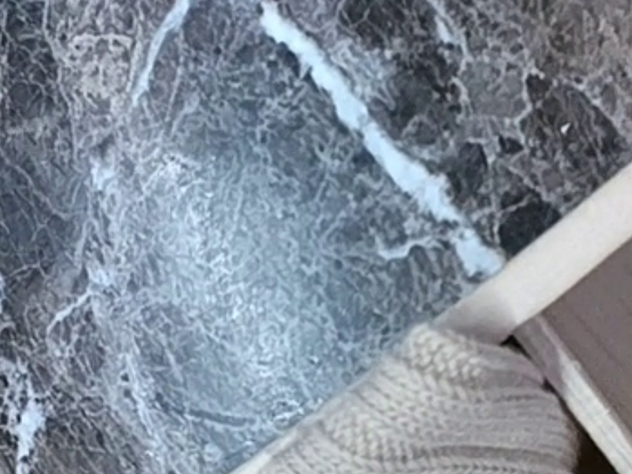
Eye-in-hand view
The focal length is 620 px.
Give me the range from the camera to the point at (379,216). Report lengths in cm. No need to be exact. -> 13
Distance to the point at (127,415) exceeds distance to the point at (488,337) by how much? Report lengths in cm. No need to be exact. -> 7
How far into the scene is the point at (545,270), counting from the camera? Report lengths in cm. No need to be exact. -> 7
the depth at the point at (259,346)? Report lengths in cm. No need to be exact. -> 14
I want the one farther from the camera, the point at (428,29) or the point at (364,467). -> point at (428,29)
